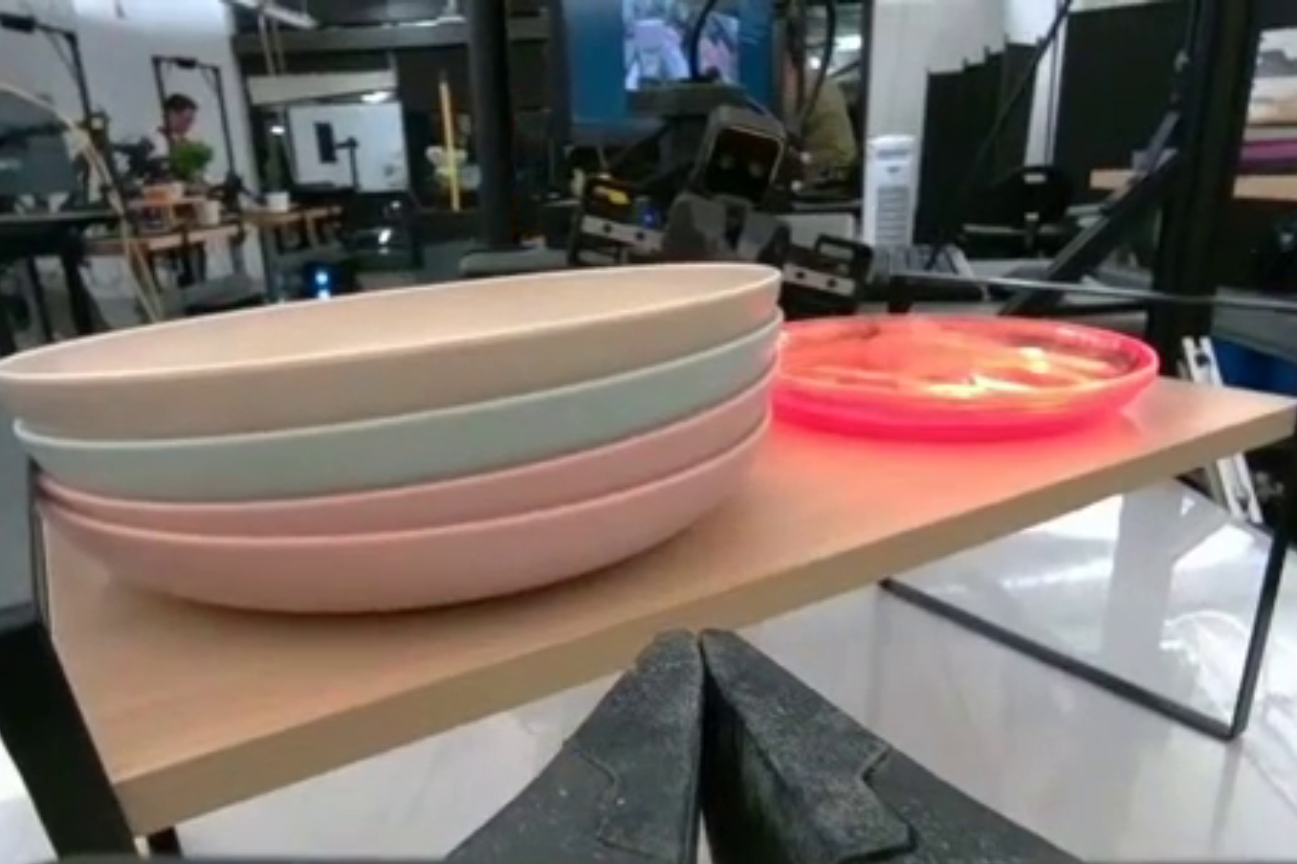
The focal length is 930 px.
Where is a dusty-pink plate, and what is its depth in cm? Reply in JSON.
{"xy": [489, 558], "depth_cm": 18.4}
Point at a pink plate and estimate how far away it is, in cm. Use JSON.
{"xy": [598, 472], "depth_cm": 18.5}
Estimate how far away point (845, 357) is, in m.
0.41
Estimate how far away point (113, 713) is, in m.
0.17
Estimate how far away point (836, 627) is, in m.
0.51
